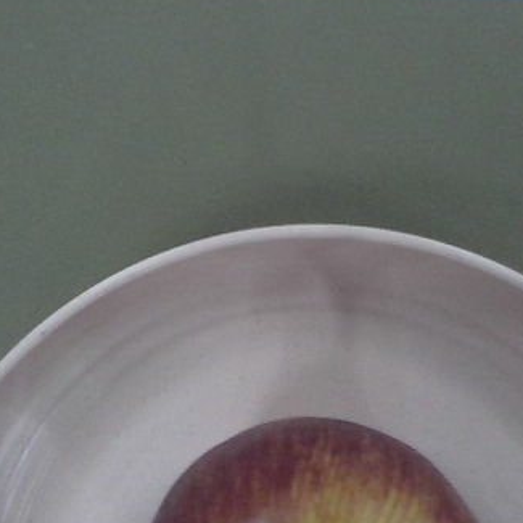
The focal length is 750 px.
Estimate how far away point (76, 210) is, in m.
0.202
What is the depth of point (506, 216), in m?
0.197
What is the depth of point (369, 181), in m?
0.199
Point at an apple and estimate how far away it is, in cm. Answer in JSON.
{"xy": [300, 498], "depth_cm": 13.1}
